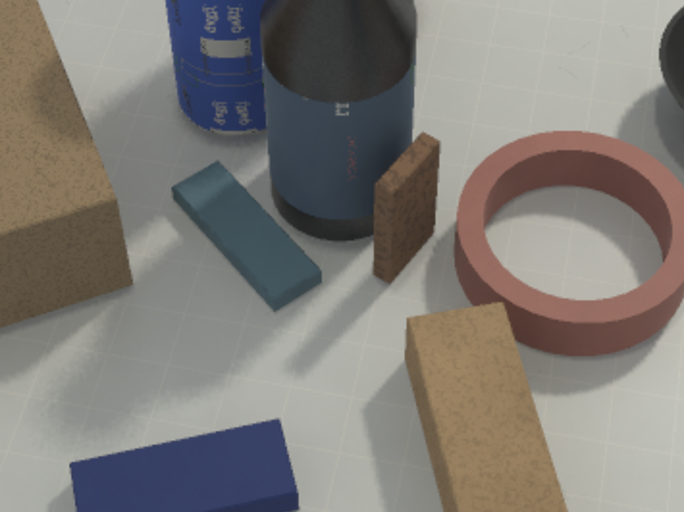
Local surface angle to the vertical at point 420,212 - 0°
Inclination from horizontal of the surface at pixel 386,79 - 90°
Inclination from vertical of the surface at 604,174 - 0°
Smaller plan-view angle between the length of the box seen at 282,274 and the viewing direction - 37°
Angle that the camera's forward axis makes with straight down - 36°
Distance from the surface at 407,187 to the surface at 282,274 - 3 in
